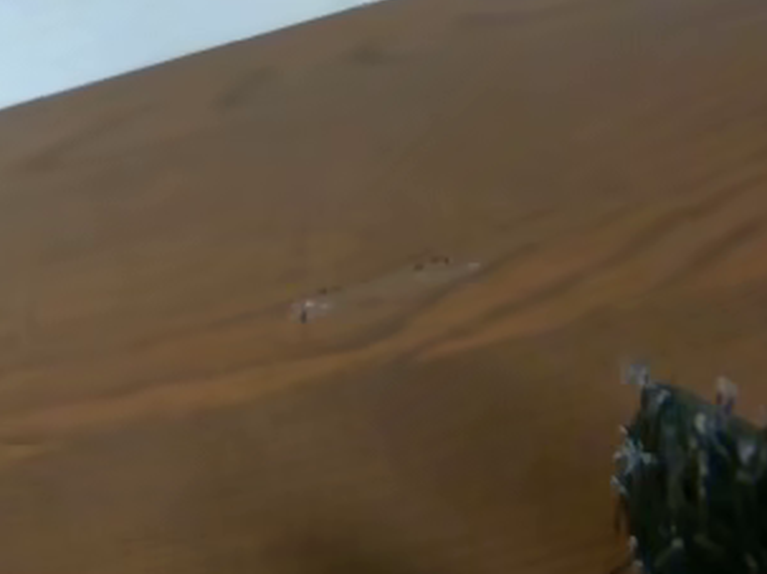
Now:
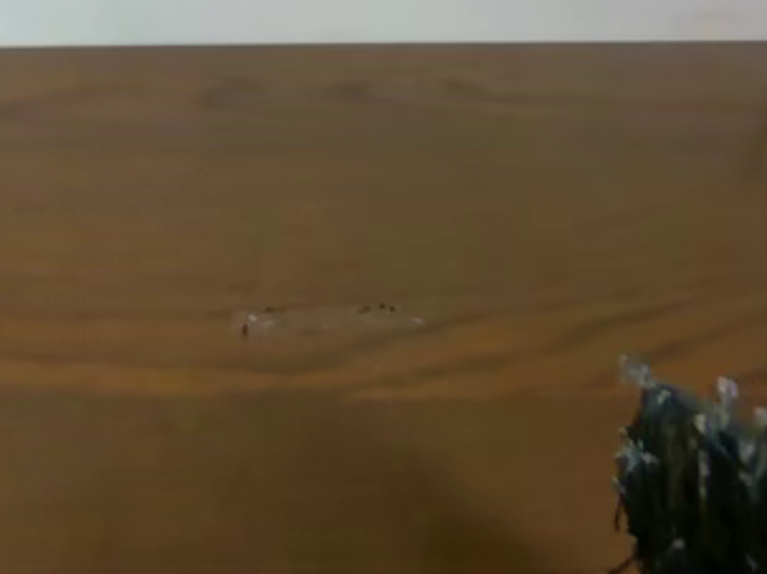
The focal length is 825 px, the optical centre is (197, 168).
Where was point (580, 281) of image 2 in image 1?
[634, 185]
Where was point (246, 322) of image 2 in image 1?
[303, 309]
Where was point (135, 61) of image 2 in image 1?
[151, 82]
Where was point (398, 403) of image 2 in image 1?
[468, 353]
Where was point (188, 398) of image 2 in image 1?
[259, 398]
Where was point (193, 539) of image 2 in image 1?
[288, 536]
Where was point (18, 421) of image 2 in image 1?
[101, 458]
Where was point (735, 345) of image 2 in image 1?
out of view
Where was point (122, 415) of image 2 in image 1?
[199, 430]
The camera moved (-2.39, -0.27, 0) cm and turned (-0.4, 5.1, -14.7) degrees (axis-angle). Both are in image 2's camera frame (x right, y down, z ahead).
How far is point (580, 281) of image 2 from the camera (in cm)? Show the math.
In image 1: (634, 185)
Lens distortion: small
Corrected for the turn = (634, 185) rotated by (0.4, -5.1, 14.7) degrees = (528, 275)
Shift in x = 528 − 580 = -52 px
Pixels from centre = 528 − 197 = 331 px
Depth = (focal length × move right − pixels from centre × move ahead) / shift = (825 × (-2.39) − 331 × 0) / (-52) = (-1971.75 − 0) / (-52) = -1971.75 / (-52) = 37.9 cm
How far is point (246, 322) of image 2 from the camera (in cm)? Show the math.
In image 1: (303, 309)
Lens distortion: small
Corrected for the turn = (303, 309) rotated by (0.4, -5.1, 14.7) degrees = (192, 315)
Shift in x = 192 − 246 = -54 px
Pixels from centre = 192 − 197 = -5 px
Depth = (focal length × move right − pixels from centre × move ahead) / shift = (825 × (-2.39) − (-5) × 0) / (-54) = (-1971.75 − 0) / (-54) = -1971.75 / (-54) = 36.5 cm
